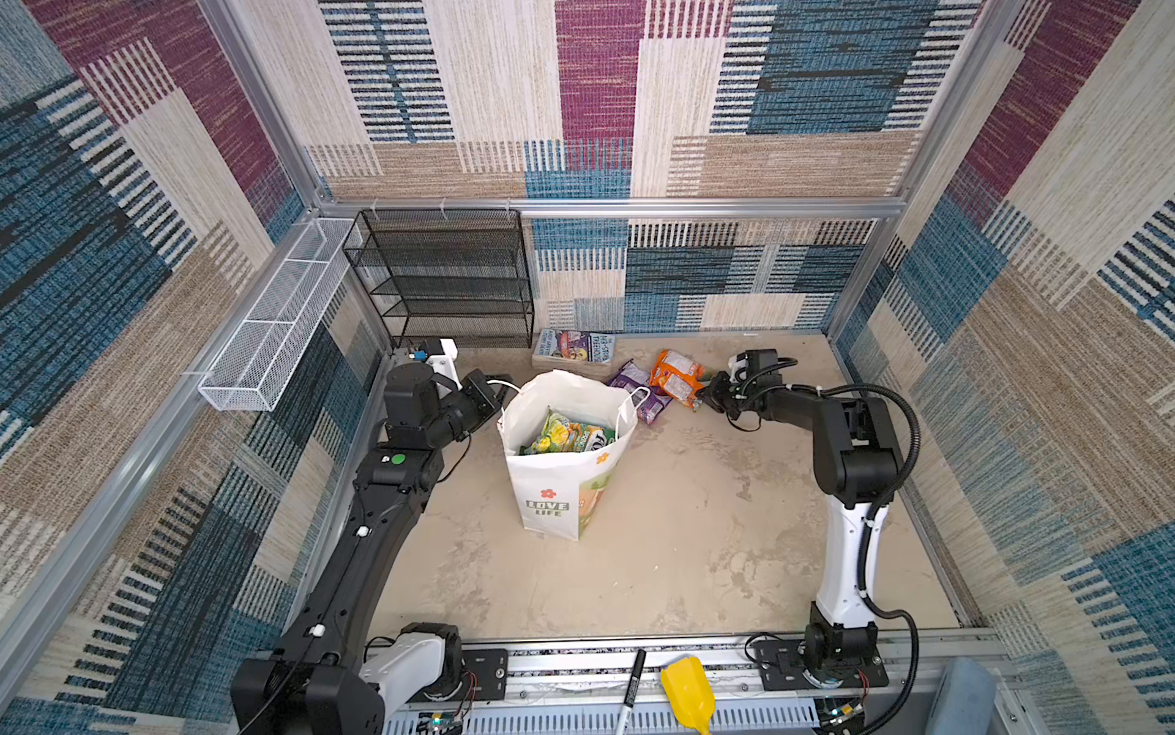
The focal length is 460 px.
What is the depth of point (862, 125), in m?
0.878
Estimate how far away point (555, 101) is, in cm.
82.9
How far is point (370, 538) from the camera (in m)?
0.473
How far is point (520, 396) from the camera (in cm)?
78.7
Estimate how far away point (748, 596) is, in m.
0.828
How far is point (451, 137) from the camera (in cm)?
86.6
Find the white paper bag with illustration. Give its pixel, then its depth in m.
(567, 437), 0.847 m
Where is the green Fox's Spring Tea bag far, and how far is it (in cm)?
(557, 433), 84.3 cm
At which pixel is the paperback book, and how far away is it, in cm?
(581, 346), 119.6 cm
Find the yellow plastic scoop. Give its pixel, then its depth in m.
(688, 686), 0.733 m
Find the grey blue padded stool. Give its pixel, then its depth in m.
(965, 701), 0.695 m
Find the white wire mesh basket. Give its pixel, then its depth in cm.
(303, 279), 86.1 cm
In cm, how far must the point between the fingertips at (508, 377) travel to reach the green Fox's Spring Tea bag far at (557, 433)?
15.0
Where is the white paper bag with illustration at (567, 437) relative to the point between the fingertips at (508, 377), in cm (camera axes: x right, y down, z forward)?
9.2, 10.9, 8.6
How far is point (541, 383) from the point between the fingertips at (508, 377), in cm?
6.4
